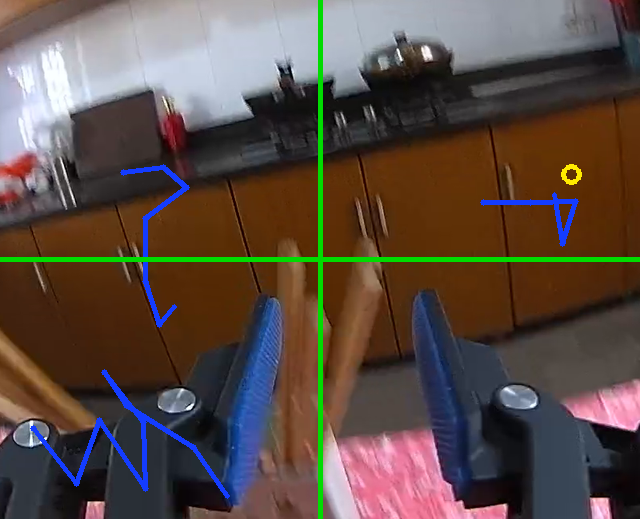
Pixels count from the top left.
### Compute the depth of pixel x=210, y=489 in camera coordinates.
7 centimetres

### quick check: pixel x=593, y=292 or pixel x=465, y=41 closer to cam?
pixel x=593, y=292

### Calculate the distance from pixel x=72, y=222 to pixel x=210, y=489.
161 centimetres

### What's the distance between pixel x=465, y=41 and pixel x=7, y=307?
206 centimetres

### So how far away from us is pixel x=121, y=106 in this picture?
183 centimetres

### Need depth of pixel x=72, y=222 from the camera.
147 centimetres

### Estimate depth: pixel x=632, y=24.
149 centimetres

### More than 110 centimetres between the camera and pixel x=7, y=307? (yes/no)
yes

